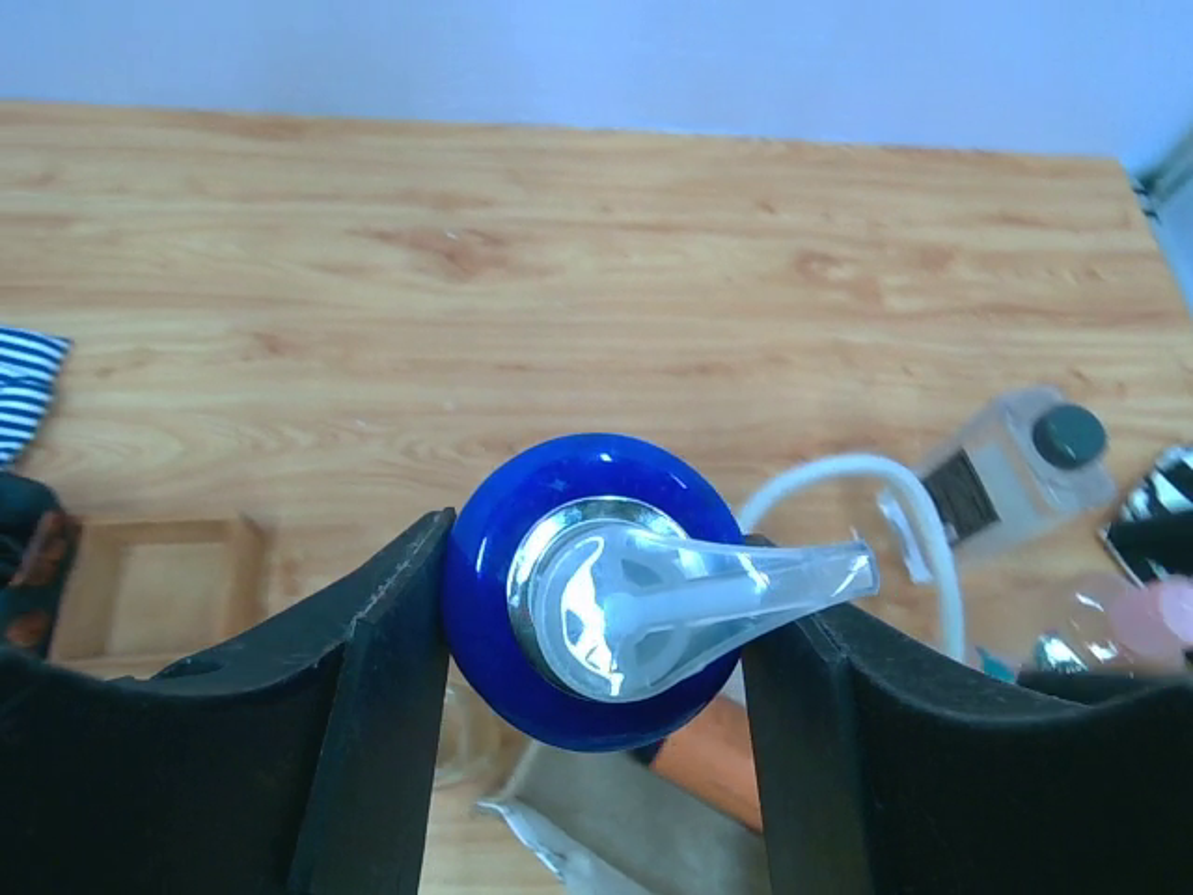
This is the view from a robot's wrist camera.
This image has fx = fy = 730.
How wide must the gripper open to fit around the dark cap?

It measures about 1.4 inches.

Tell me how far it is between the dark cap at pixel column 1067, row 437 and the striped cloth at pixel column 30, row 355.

Roughly 26.1 inches.

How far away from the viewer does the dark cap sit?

15.1 inches or so.

